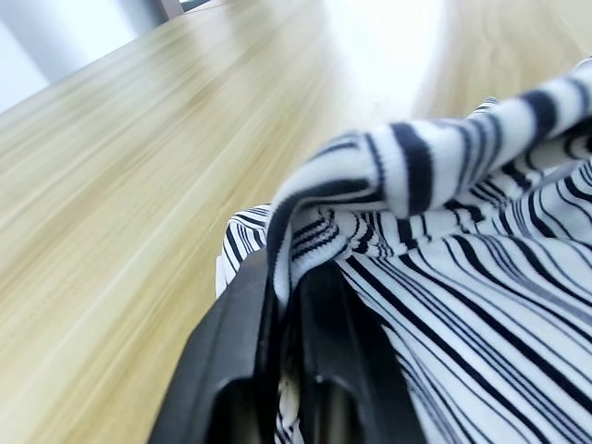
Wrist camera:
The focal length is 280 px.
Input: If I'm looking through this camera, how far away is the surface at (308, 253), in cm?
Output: I'd say 7.4 cm.
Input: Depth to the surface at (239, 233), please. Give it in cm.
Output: Around 14.7 cm.
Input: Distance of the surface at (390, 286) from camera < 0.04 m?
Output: No.
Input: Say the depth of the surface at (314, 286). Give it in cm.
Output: It's roughly 6.5 cm from the lens.
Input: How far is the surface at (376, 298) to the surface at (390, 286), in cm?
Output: Looks like 0.8 cm.
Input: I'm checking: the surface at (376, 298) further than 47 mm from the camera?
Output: Yes.
